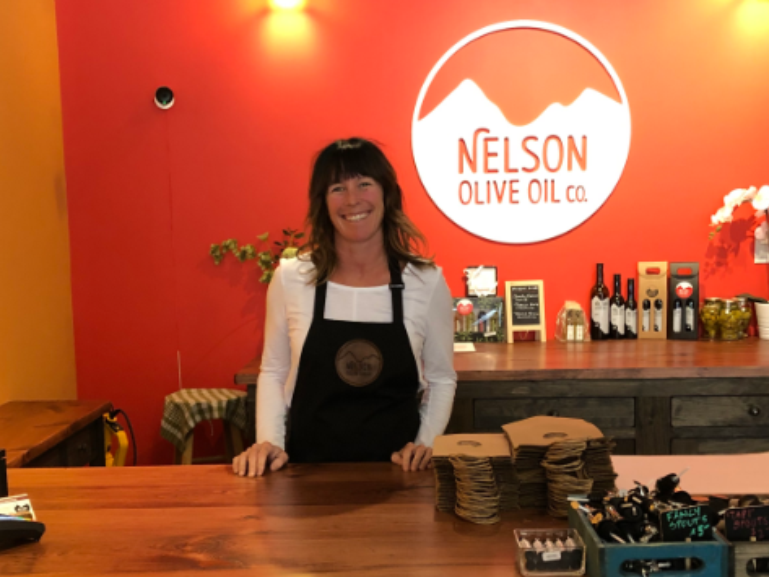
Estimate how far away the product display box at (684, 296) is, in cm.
381.6
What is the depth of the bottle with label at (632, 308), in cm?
385.0
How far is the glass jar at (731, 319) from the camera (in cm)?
376.4
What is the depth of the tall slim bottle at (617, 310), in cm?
384.4
